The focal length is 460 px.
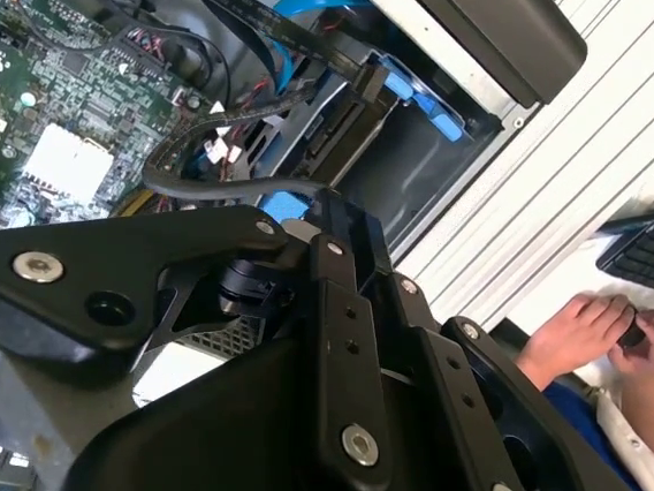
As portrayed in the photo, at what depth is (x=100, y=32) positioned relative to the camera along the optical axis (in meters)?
0.282

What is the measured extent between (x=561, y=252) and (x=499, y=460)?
17.89 inches

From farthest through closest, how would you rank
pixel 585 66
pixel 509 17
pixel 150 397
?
pixel 585 66, pixel 150 397, pixel 509 17

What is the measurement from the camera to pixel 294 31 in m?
0.146

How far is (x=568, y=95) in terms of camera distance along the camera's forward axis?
0.378 meters

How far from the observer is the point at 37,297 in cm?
6.4

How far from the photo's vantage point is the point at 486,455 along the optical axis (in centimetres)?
7.3

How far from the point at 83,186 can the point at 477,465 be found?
33.0cm

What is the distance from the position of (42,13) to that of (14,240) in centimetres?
27.3

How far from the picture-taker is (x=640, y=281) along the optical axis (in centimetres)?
64.6

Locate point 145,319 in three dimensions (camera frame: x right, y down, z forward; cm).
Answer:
(-2.9, 1.2, 7.2)

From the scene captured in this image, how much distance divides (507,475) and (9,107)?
0.346 meters

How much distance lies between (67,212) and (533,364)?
633 mm

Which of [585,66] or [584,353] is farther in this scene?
[584,353]

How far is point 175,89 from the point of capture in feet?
1.006

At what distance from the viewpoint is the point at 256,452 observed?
6.6cm

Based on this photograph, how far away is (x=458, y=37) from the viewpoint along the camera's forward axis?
178 mm

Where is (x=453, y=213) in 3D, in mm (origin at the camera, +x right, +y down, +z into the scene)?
(117, -29, 422)

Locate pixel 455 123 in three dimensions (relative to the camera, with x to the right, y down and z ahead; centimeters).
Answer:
(5.7, -5.4, 20.3)

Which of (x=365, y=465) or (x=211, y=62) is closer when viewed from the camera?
(x=365, y=465)

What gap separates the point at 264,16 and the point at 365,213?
71 mm

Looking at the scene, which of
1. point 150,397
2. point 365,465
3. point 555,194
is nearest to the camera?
point 365,465

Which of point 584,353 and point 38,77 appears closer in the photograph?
point 38,77
